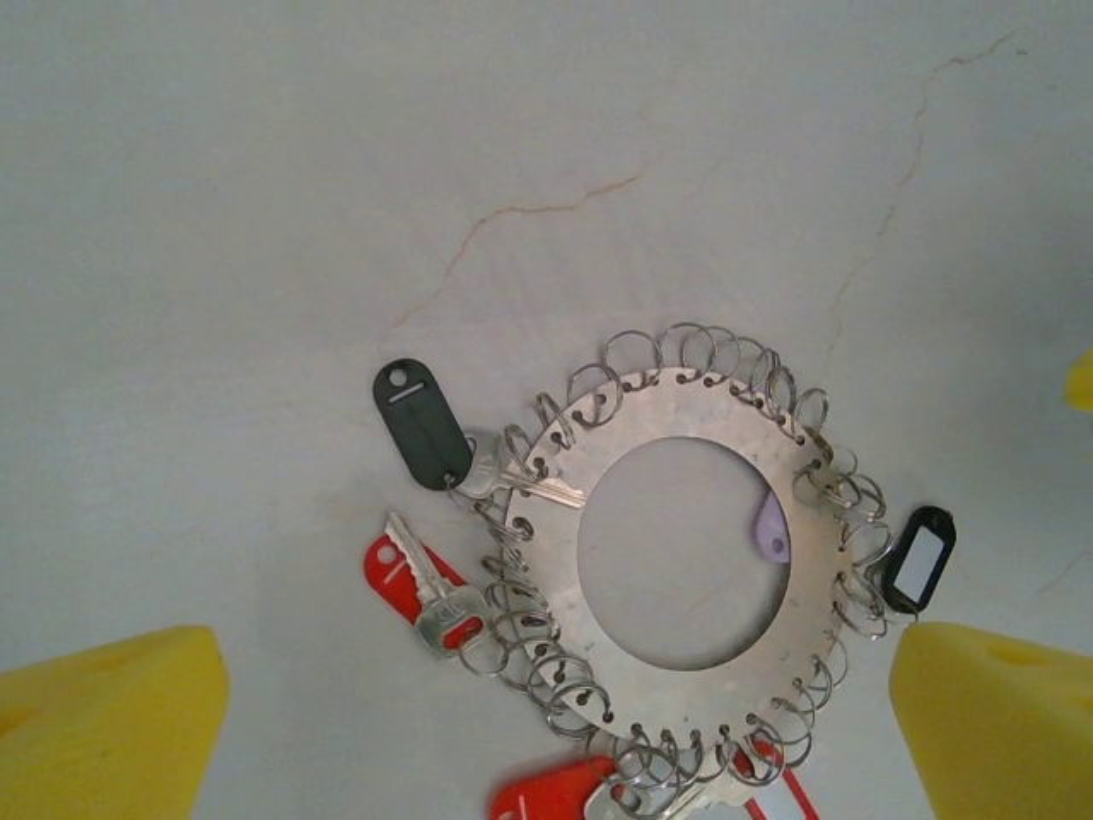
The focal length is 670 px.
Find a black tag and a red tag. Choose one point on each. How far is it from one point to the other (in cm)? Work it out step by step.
Black tag: pixel (431, 439), depth ≈ 23.3 cm
Red tag: pixel (388, 576), depth ≈ 22.6 cm
Difference across the image ≈ 4.8 cm
Depth difference = 23.3 − 22.6 = 0.7 cm
Distance = √(difference across the image² + depth difference²) = √(4.8² + 0.7²) = 4.9 cm
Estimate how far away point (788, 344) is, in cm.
27.9
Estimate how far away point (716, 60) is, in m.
0.29
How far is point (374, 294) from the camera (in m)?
0.24
